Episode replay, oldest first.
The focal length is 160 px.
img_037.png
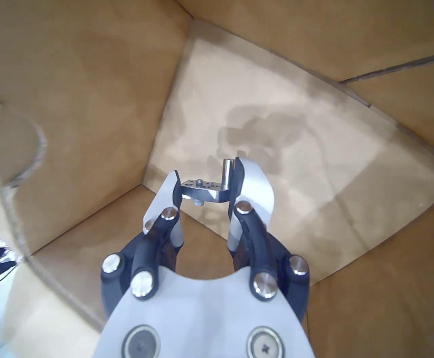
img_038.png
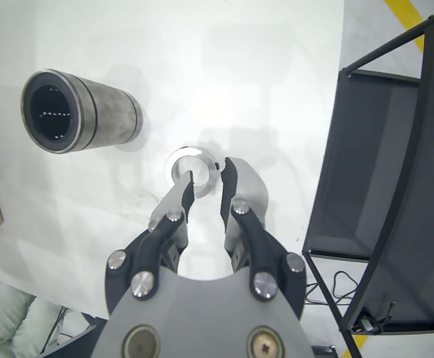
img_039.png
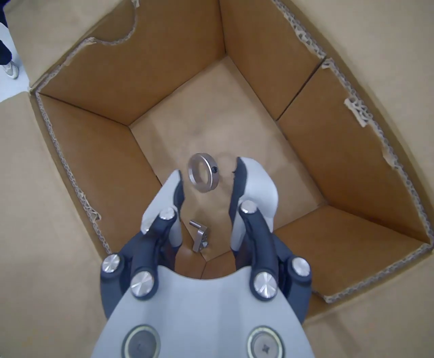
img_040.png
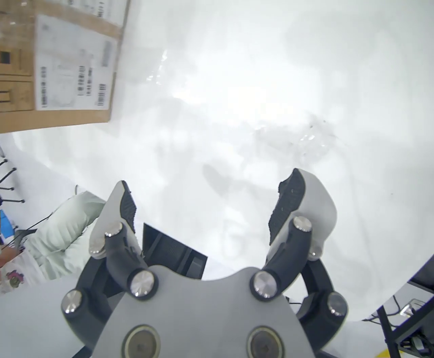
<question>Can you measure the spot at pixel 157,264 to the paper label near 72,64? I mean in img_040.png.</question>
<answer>~65.9 centimetres.</answer>
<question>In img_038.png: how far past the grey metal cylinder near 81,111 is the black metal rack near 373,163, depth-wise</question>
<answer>~50.9 centimetres.</answer>
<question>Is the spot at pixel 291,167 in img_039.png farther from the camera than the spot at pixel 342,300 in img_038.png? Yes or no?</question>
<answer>No.</answer>
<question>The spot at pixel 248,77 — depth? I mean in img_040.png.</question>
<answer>~16.4 centimetres.</answer>
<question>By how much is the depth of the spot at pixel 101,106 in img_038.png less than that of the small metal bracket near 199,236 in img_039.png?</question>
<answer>15.5 centimetres.</answer>
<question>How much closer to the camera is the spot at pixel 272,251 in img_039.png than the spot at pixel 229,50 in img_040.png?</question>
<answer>9.4 centimetres.</answer>
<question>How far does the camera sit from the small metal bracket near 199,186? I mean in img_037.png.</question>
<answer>~11.7 centimetres.</answer>
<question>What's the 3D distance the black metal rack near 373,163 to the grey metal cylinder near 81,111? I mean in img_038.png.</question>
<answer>~89.8 centimetres.</answer>
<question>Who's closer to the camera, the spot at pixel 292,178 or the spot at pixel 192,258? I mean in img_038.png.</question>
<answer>The spot at pixel 292,178.</answer>
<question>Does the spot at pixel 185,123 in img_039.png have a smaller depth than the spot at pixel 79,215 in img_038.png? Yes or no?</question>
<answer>No.</answer>
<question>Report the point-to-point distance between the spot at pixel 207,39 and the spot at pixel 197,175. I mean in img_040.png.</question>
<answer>~16.4 centimetres.</answer>
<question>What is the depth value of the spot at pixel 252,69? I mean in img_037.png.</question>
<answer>~14.5 centimetres.</answer>
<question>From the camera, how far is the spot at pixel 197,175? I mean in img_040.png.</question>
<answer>~23.1 centimetres.</answer>
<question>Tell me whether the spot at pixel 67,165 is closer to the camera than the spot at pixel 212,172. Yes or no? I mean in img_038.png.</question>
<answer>No.</answer>
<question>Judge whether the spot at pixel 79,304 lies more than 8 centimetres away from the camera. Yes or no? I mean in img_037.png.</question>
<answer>Yes.</answer>
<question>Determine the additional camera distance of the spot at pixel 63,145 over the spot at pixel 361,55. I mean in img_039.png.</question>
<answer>~6.8 centimetres.</answer>
